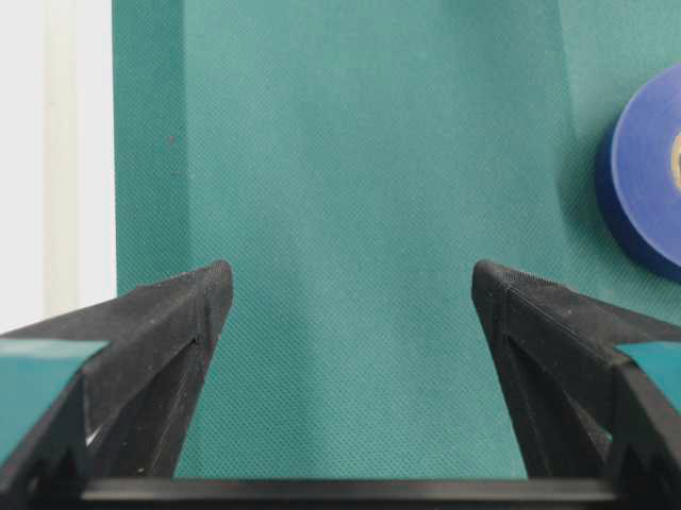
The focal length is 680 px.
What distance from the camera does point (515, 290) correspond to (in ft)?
0.435

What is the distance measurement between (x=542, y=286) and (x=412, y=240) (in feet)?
0.330

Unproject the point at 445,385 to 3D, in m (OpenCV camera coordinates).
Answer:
(0.039, 0.045, 0.223)

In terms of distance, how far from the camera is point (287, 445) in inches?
8.72

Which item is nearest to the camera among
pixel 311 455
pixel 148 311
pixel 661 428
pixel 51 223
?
pixel 661 428

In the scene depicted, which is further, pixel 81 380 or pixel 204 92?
pixel 204 92

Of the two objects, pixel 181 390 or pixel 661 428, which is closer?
pixel 661 428

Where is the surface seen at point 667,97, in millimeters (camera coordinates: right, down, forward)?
(110, -50, 218)

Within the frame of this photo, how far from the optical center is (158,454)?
0.127m

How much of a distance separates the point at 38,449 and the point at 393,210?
16.4 cm

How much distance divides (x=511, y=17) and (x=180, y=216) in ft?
0.464

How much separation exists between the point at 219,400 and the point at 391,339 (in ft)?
0.199

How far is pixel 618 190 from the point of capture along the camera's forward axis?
0.213 metres

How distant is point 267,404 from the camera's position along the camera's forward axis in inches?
8.84

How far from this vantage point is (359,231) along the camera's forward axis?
236 mm

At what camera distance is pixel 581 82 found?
0.243m

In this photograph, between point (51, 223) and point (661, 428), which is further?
point (51, 223)

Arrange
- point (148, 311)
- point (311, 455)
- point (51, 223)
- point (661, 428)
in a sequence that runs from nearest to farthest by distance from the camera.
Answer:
point (661, 428)
point (148, 311)
point (311, 455)
point (51, 223)

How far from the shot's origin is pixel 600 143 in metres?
0.234

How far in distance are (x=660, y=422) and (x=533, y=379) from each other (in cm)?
5.3

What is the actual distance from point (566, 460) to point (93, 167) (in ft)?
0.620

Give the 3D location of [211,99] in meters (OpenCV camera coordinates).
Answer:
(-0.043, -0.056, 0.250)

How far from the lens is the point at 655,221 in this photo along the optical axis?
0.690ft
